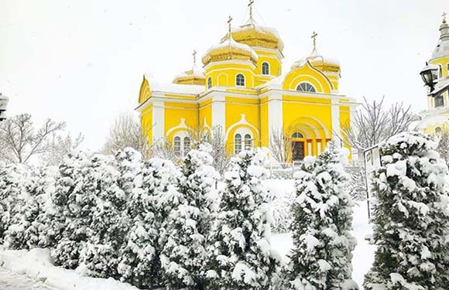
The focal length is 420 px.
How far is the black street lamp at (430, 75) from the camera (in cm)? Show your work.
Edge pixels: (430, 64), (430, 92)
Physical span ~ 38.6 cm
Span in pixels = 92 - 64 = 28 px
Distance = focal length * physical span / span in pixels = 420 * 38.6 / 28 = 579.0 cm
